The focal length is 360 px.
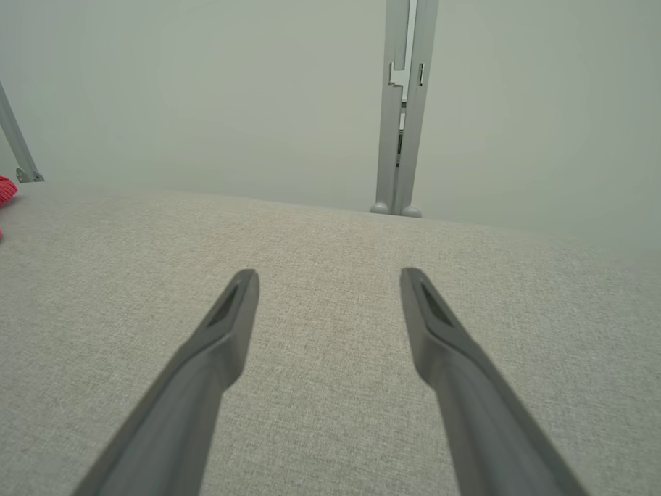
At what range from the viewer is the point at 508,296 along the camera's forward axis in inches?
11.29

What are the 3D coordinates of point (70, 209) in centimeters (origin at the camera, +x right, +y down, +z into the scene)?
(-32.4, -4.8, 42.8)

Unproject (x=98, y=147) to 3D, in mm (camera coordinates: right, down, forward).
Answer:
(-556, -242, 829)

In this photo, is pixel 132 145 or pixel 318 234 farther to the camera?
pixel 132 145

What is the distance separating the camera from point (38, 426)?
0.190 meters

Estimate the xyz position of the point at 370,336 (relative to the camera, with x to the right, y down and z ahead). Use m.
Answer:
(0.027, 0.061, 0.245)

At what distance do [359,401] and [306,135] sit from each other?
1.888 ft

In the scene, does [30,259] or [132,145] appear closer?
[30,259]

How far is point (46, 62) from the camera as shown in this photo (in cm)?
74.6

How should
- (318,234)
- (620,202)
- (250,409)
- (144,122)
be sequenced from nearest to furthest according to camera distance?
(250,409), (318,234), (620,202), (144,122)

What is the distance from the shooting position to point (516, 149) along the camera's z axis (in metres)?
0.604

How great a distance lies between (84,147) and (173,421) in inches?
39.66

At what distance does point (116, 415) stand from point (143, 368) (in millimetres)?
31

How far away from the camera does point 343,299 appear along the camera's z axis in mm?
277

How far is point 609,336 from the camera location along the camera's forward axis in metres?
0.254

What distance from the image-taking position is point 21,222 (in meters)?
0.398

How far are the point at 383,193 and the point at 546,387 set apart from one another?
53.0 centimetres

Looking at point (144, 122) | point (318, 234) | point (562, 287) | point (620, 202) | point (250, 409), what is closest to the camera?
point (250, 409)

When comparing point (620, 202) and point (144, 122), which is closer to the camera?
point (620, 202)

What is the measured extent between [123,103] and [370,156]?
21.64 inches

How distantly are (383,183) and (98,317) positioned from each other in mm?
551

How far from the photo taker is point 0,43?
2.446 feet

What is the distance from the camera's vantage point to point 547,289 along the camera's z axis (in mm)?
298
